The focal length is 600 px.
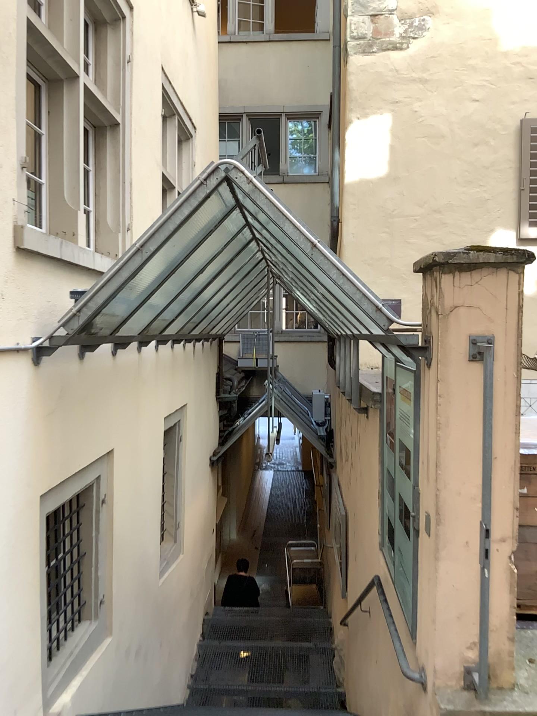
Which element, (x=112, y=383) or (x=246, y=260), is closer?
(x=112, y=383)

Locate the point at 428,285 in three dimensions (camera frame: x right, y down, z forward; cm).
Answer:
(64, -28, 242)

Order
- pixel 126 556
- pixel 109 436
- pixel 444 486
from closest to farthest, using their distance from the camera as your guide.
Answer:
1. pixel 444 486
2. pixel 109 436
3. pixel 126 556

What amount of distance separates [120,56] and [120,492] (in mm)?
3367

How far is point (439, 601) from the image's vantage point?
2.54m

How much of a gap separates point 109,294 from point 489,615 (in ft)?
7.24

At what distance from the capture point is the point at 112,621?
170 inches

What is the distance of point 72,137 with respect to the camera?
3678 mm

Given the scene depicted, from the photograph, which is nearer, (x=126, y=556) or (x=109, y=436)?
(x=109, y=436)

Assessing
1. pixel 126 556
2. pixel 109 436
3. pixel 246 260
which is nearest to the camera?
pixel 109 436

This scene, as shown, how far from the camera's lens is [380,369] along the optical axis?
4375 millimetres

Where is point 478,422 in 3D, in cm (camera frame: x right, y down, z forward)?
(84, 27, 243)

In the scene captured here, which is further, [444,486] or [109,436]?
[109,436]

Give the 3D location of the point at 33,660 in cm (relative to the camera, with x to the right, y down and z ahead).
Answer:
(-113, 146, 288)

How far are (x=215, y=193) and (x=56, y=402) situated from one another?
1.37m

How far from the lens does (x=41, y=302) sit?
9.71 feet

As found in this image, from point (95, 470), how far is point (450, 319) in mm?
2357

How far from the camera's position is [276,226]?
2.93m

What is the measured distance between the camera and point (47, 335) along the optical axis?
2.88m

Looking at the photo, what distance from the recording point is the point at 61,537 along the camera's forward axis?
370cm

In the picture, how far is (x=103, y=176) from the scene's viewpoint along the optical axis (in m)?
4.37

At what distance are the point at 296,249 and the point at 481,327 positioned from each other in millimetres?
986

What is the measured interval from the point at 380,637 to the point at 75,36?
14.1 feet
